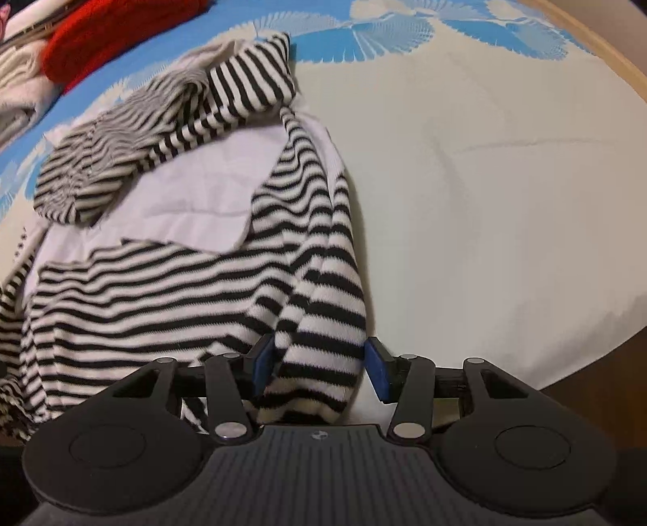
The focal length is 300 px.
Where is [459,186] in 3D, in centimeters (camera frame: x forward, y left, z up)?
(21.2, -10.8, 6.7)

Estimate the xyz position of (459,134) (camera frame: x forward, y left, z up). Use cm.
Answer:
(23.5, -12.6, 12.6)

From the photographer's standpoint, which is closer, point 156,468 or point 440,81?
point 156,468

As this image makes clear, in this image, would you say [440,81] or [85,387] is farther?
[440,81]

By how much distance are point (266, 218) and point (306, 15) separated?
0.501 m

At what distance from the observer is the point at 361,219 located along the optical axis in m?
0.213

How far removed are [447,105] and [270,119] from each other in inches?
7.09

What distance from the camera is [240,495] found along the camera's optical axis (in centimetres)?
3.9

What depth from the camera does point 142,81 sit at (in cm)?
43.7

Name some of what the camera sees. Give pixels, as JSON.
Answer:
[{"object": "red folded blanket", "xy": [121, 32]}]

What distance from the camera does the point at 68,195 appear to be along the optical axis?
260 mm

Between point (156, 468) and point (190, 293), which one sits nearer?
point (156, 468)

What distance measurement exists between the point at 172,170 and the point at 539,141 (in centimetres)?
37.2

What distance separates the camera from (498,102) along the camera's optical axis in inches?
9.76

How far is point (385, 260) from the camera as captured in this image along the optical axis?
7.76 inches

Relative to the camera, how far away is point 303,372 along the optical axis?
0.154 m

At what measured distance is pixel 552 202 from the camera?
192 millimetres

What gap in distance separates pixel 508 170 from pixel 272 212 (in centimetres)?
19.8
